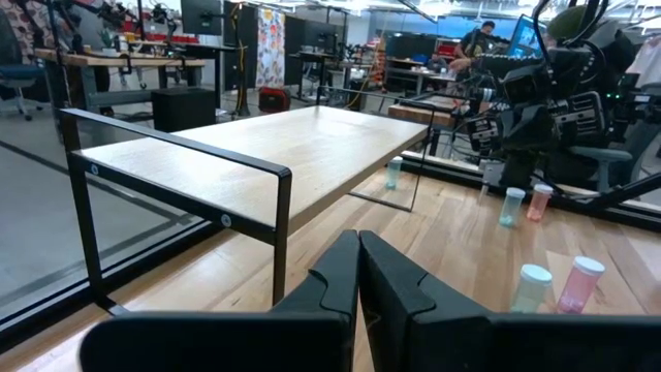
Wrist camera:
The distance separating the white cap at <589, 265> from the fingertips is 34.5 centimetres.
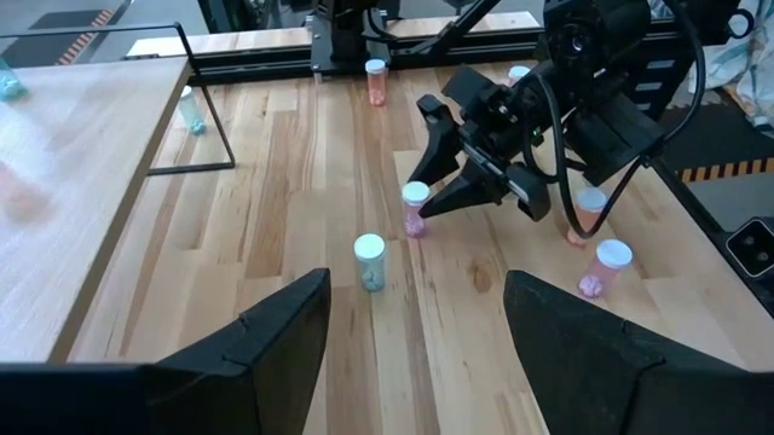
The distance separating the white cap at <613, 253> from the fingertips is 27.9 centimetres.
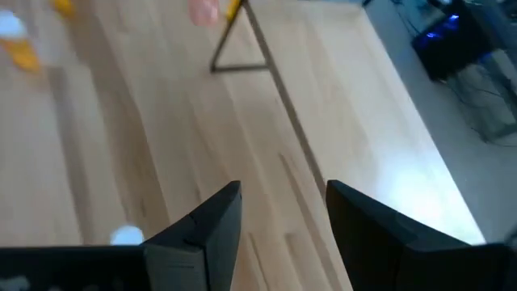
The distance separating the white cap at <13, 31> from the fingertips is 32.1 centimetres.
